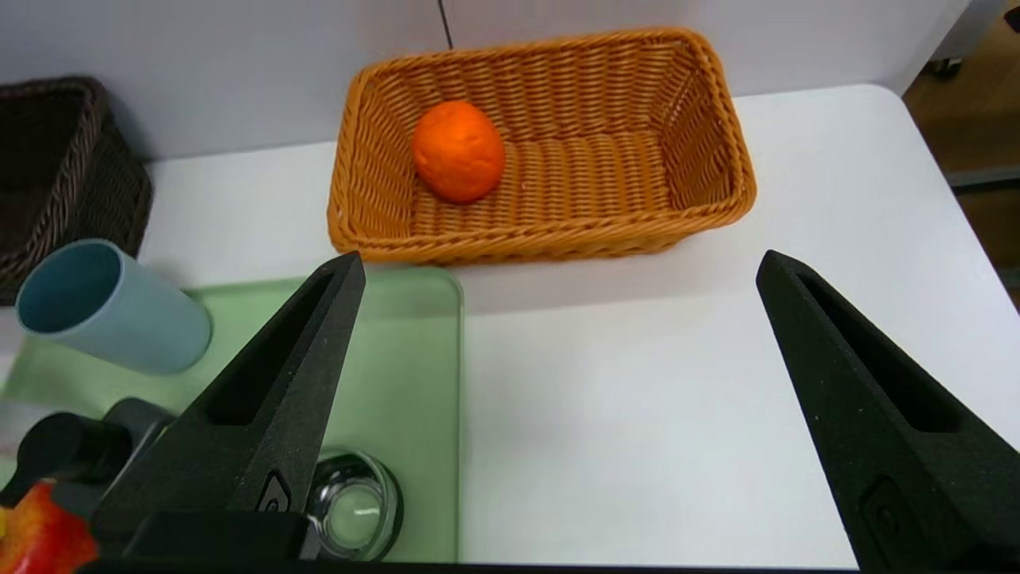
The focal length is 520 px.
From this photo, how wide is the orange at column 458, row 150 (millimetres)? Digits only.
70

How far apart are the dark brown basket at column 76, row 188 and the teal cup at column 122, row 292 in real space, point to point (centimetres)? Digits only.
12.3

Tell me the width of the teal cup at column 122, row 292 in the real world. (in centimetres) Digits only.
7.2

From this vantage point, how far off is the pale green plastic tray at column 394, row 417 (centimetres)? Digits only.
38.5

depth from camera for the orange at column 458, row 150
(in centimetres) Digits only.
39.0

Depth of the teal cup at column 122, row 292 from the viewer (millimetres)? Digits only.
338

